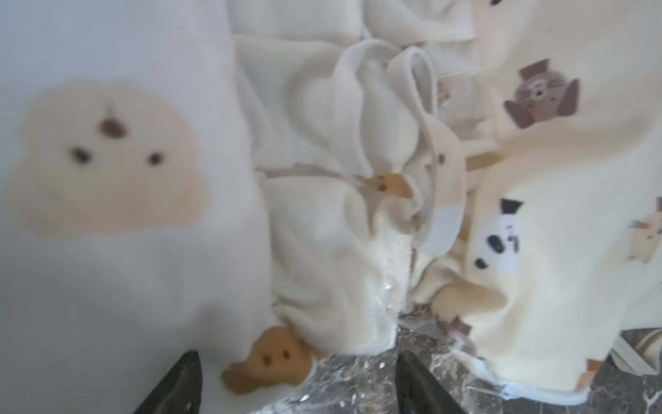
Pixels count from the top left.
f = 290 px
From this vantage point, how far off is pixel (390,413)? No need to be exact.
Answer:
17 cm
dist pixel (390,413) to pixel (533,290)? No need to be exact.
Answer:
10 cm
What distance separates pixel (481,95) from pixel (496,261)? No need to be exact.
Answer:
8 cm
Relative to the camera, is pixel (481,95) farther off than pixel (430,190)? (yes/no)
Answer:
yes
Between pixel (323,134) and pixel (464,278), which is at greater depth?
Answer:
pixel (464,278)
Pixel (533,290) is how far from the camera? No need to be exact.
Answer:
15 cm
